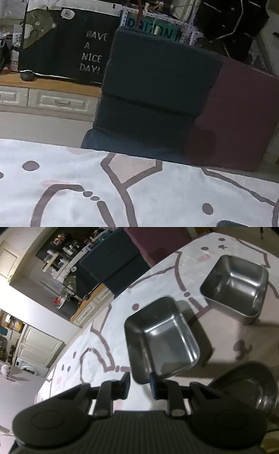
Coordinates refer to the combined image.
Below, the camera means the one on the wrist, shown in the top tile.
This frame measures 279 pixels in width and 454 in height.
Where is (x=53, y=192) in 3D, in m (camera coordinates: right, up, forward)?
(-0.109, -0.097, 0.347)

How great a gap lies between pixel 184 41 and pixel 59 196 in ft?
5.590

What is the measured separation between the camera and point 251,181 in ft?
1.662

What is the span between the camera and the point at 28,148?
0.413 meters

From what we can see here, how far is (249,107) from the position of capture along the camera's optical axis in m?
1.909

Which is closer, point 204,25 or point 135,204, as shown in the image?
point 135,204

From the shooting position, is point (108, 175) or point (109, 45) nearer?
point (108, 175)

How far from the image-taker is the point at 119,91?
3.510 ft

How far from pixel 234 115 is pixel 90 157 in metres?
1.626

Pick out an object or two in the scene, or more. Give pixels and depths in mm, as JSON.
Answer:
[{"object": "dark blue chair", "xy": [153, 95], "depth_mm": 1081}, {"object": "maroon chair", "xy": [239, 115], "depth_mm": 1912}]

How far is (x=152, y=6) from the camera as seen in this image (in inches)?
76.37

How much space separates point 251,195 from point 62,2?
169.7 centimetres

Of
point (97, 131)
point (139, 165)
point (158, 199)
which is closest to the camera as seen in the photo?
point (158, 199)

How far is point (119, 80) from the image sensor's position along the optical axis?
1.051m

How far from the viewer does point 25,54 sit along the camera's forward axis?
73.94 inches

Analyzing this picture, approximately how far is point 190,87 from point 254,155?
132.3 centimetres

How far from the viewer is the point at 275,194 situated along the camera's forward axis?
19.50 inches

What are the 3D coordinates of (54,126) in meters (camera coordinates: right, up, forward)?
(-0.566, -0.073, 1.910)
